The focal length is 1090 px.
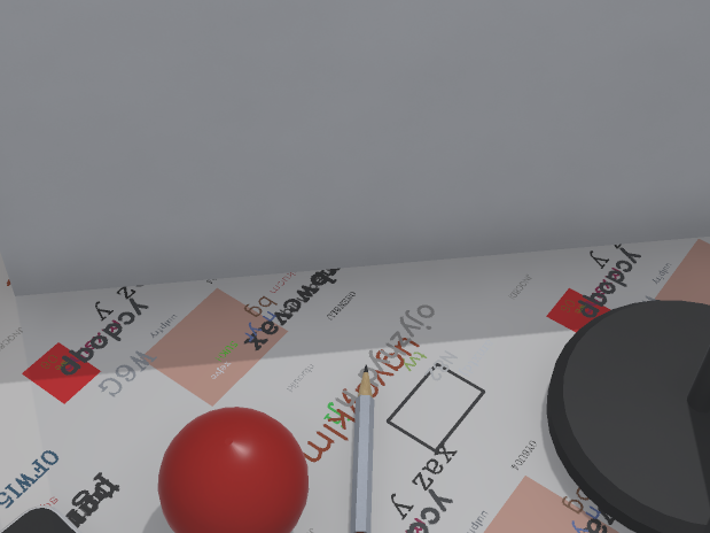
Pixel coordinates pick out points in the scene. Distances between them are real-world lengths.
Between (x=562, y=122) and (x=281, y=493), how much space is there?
202mm

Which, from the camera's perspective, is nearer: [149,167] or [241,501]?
[241,501]

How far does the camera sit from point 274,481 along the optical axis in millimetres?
392

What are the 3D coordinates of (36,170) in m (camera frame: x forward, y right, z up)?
(0.456, -0.133, 0.040)

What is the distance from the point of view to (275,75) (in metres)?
0.435

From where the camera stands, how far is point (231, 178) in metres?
0.474

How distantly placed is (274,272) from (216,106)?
106 millimetres

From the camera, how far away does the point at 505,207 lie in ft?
1.670

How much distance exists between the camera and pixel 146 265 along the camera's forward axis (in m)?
0.507

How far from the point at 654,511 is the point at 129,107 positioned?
260mm

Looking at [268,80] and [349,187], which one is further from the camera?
[349,187]

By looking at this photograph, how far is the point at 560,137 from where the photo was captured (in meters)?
0.480

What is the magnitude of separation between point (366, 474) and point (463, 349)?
0.083 m

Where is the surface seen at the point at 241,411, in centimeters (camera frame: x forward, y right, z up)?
(40.9, -4.2, -5.4)

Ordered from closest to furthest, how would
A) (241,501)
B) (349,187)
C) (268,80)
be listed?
(241,501) < (268,80) < (349,187)

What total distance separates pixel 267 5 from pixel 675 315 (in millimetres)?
225

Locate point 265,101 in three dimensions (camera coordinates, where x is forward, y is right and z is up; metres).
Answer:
(0.444, -0.036, 0.067)

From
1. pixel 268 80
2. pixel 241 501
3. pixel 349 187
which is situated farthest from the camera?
pixel 349 187

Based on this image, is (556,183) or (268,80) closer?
(268,80)

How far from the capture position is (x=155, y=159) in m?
0.460

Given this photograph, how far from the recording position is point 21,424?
18.27 inches

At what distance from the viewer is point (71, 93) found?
0.429 meters
